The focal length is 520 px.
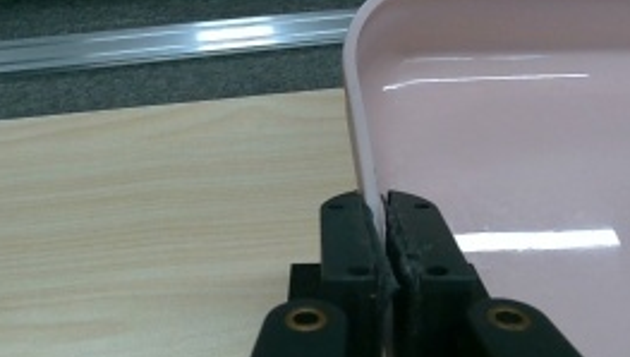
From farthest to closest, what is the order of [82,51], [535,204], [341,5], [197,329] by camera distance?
1. [341,5]
2. [82,51]
3. [197,329]
4. [535,204]

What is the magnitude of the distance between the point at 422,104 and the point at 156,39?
99.0cm

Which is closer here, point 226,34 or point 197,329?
point 197,329

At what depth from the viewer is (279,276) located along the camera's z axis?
23.4 cm

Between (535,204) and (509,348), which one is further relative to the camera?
(535,204)

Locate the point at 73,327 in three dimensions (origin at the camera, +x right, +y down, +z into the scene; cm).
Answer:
(-10.2, 6.3, 22.0)

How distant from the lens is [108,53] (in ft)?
3.446

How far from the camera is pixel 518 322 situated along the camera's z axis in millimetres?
69

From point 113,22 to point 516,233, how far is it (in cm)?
111.6

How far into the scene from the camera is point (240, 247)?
9.45 inches

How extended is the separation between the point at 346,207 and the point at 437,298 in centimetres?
3.5

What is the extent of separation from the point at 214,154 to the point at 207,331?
0.288 ft

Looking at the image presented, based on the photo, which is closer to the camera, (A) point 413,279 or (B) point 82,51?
(A) point 413,279

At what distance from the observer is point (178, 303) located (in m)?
0.227

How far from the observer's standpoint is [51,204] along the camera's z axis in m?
0.246

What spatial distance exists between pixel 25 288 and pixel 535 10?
0.756ft

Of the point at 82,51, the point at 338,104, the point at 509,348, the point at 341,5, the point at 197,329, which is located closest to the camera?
the point at 509,348

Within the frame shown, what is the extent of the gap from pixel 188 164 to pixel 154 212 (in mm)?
29

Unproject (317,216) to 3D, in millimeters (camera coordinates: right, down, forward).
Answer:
(1, 19, 249)

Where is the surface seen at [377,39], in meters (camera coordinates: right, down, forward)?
(0.020, -0.045, 0.169)

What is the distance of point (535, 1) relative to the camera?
167mm

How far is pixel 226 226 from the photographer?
0.245 m

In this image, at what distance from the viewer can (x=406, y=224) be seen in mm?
95
